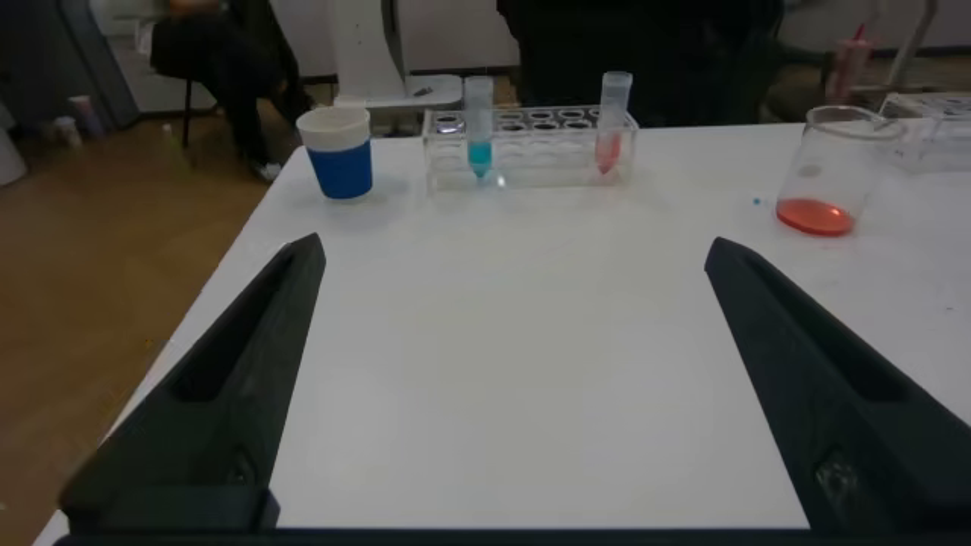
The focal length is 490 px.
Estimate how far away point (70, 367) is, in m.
1.347
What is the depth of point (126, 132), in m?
2.739
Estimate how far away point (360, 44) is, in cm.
198.3
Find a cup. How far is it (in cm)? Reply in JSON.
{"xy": [345, 160], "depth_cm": 52.1}
